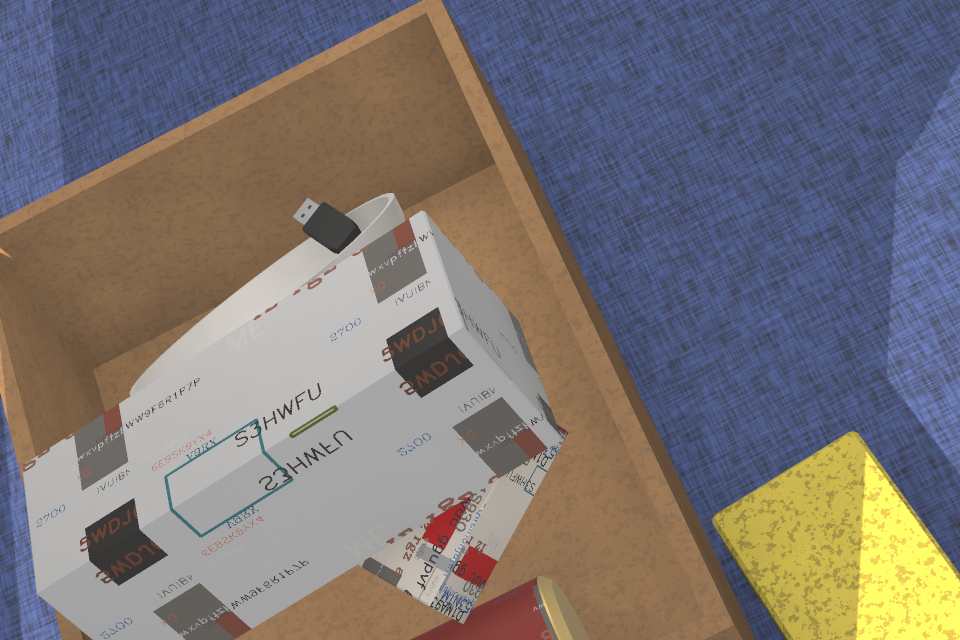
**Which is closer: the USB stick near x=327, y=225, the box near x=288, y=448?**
The box.

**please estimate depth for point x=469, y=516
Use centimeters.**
100.9 cm.

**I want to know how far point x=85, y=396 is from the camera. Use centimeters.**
122.6 cm.

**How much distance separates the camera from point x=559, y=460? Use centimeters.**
113.6 cm.

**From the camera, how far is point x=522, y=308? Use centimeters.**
119.2 cm.

